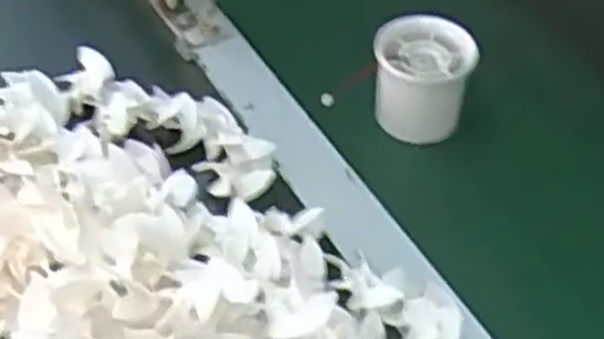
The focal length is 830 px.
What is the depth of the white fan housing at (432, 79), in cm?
49.4
